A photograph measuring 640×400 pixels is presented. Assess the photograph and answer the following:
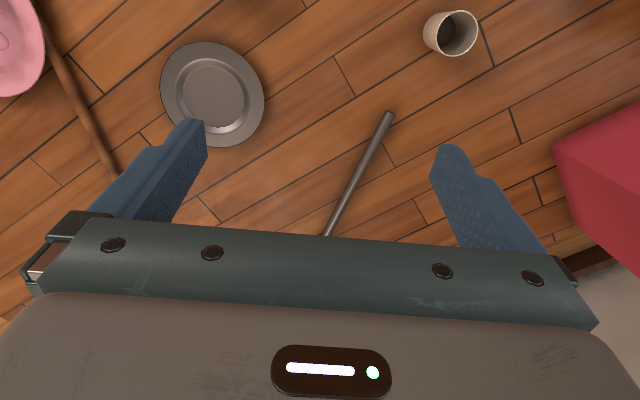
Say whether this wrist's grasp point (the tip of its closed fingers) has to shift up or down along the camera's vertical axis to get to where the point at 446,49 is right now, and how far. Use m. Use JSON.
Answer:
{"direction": "up", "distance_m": 0.154}

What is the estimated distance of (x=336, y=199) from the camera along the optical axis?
518mm

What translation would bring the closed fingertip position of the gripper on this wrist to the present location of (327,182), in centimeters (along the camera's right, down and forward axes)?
(1.0, -0.2, 34.2)

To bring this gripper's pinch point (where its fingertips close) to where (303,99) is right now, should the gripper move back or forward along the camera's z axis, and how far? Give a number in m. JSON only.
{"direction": "forward", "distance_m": 0.282}

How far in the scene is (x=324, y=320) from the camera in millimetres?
60

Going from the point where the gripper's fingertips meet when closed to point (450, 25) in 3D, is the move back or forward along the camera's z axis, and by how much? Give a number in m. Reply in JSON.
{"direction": "forward", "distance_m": 0.236}

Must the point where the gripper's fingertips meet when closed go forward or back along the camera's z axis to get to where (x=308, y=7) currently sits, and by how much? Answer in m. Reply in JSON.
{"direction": "forward", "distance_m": 0.230}

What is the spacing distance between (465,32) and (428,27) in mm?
41

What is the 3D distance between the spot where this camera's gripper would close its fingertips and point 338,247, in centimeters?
9.3

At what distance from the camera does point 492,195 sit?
124 millimetres

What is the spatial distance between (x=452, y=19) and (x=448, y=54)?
0.07 meters

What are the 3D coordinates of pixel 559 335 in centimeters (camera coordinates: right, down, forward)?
(4.5, 2.6, 6.3)

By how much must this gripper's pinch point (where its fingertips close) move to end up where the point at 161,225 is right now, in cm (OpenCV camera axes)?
(-3.7, 3.0, -8.6)

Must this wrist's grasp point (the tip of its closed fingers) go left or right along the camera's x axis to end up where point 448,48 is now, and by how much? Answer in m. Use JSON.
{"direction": "right", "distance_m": 0.152}

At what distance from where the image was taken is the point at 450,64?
1.379ft

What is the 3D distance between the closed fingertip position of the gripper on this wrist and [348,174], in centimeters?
33.8

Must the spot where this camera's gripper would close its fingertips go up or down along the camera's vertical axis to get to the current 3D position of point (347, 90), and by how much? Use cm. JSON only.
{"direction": "up", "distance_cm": 12.0}

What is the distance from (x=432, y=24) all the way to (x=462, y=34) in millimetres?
41

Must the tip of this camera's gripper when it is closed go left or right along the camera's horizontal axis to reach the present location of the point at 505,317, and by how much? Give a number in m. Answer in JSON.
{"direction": "right", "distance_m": 0.036}

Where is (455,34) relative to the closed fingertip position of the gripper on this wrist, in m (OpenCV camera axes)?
(0.162, -0.175, 0.238)
